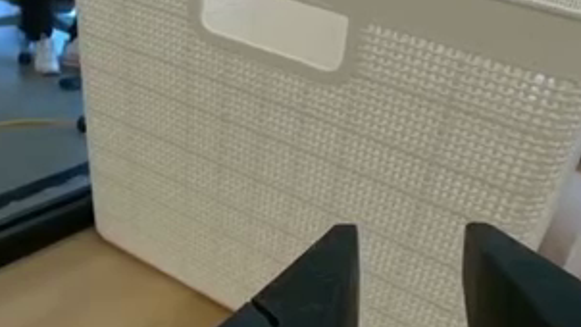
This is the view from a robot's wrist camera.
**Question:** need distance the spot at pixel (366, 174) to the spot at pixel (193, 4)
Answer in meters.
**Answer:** about 0.106 m

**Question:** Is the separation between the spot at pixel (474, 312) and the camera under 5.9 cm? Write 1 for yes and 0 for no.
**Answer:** 0

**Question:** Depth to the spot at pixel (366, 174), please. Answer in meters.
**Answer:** about 0.261 m

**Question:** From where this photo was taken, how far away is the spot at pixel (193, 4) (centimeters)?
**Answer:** about 27.4 cm

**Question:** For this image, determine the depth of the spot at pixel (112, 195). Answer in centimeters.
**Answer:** about 37.6 cm

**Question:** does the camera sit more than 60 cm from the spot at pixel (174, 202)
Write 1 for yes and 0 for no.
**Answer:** 0

